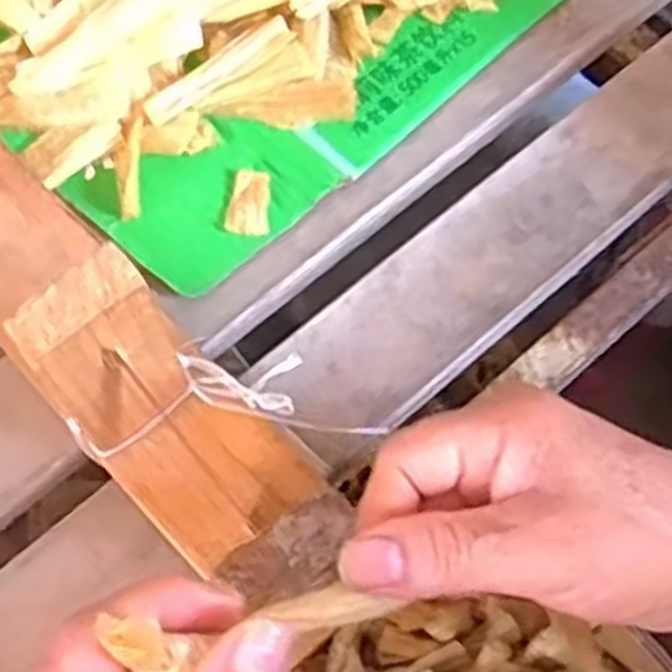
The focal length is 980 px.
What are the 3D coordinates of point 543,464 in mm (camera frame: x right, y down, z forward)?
(60, 37, 282)

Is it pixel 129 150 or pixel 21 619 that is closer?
pixel 21 619

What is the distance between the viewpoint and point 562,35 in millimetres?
494

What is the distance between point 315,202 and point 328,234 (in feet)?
0.051

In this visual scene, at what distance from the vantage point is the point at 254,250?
1.409 ft

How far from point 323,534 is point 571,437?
4.35 inches

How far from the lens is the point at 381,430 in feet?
1.323

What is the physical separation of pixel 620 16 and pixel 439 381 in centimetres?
21.8

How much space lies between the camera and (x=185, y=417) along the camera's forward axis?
0.378 meters

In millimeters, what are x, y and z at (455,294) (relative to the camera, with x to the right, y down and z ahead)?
(53, -18, 440)

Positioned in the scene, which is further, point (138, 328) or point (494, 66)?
point (494, 66)

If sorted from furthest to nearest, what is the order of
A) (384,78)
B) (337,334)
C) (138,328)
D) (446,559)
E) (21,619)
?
(384,78)
(337,334)
(21,619)
(138,328)
(446,559)

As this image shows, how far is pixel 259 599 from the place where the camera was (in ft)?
1.132

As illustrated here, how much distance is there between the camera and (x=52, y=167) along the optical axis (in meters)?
0.439

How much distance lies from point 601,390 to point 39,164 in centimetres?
54.3

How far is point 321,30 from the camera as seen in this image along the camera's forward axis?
47.5 cm

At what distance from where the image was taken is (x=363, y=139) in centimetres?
45.7

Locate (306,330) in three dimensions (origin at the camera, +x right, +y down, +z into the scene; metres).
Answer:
(-0.013, -0.002, 0.425)

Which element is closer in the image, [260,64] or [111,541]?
[111,541]

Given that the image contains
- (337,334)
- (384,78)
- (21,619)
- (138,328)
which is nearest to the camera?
(138,328)

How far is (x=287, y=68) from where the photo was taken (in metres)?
0.455

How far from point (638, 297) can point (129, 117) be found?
0.243 m

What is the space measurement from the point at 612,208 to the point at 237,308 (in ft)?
0.590
